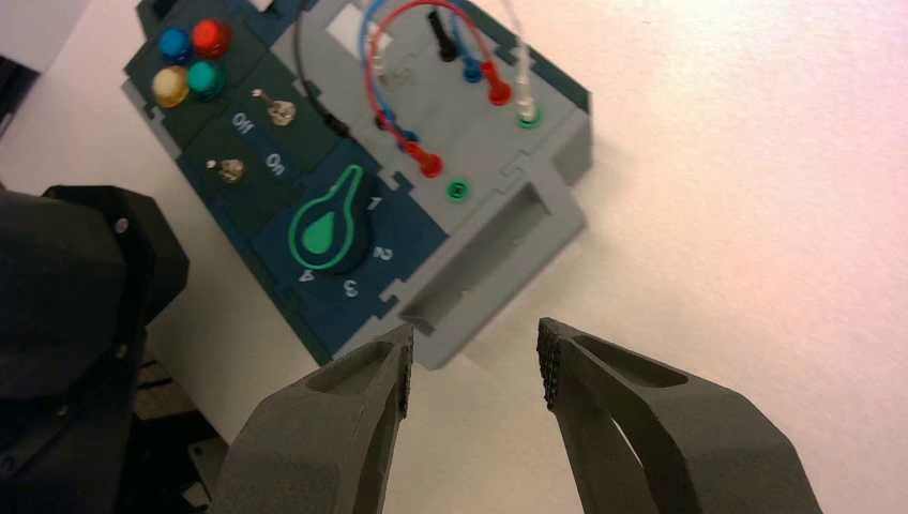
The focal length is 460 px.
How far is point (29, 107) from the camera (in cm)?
54.8
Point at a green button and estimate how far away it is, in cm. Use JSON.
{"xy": [206, 74], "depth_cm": 32.7}
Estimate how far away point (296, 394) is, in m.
0.085
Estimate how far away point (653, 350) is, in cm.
30.4
